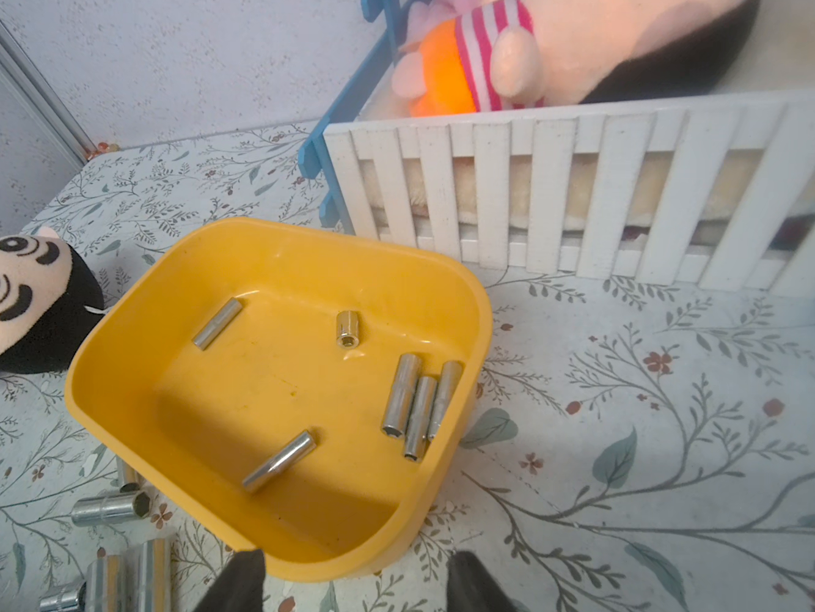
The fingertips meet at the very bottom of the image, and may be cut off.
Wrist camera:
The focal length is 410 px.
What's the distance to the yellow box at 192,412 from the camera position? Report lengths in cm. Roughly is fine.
I'd say 30 cm.
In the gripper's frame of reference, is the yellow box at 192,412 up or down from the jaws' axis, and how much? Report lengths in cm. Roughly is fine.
Go 9 cm down.
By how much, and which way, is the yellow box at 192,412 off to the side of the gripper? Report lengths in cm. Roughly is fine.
Just about 12 cm to the left.
